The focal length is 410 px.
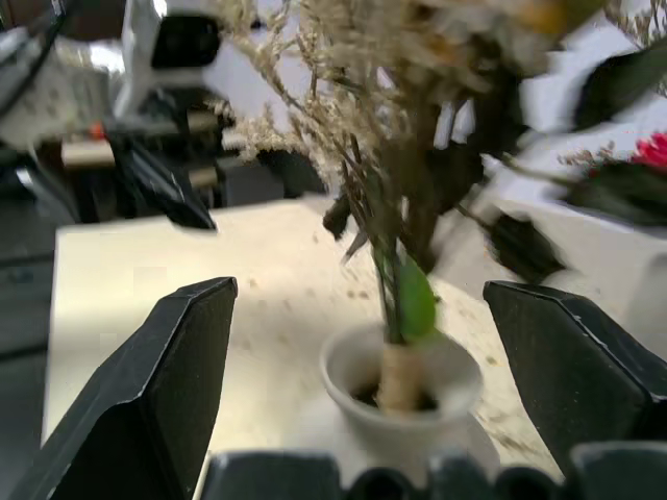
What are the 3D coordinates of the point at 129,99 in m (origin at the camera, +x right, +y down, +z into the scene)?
(-0.102, -0.078, 0.213)

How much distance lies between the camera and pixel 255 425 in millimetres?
283

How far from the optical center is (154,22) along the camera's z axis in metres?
0.20

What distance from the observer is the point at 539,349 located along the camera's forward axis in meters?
0.08

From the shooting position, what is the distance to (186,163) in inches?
8.84

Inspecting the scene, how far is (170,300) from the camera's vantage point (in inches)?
3.09

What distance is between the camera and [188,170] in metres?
0.22

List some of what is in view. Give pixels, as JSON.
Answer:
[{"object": "stems", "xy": [398, 314]}]

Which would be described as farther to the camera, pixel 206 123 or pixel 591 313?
pixel 206 123

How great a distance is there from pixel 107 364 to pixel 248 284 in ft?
1.42

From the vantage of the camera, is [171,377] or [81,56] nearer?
[171,377]

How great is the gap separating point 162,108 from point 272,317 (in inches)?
9.93

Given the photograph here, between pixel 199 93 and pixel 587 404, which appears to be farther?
pixel 199 93

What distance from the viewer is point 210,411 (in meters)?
0.08

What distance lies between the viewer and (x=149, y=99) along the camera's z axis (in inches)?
8.45

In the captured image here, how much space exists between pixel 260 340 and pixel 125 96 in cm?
24.1

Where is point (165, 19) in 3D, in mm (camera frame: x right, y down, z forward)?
(-79, -113, 200)

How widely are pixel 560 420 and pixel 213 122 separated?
0.21m
